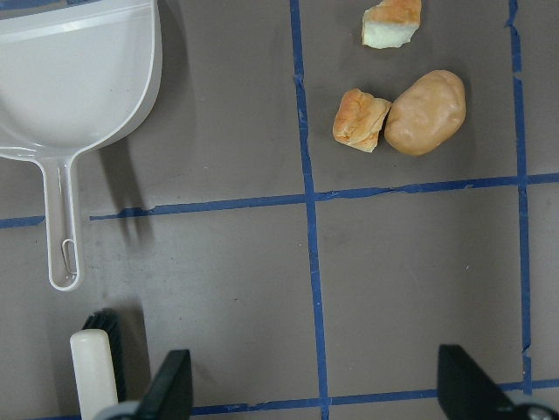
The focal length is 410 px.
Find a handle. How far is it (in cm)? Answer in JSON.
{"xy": [61, 200], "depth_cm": 38.7}
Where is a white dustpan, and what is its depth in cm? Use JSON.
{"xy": [80, 66], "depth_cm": 44.3}
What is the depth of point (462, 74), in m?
0.441
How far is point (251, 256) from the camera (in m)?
0.461
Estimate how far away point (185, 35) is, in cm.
44.1
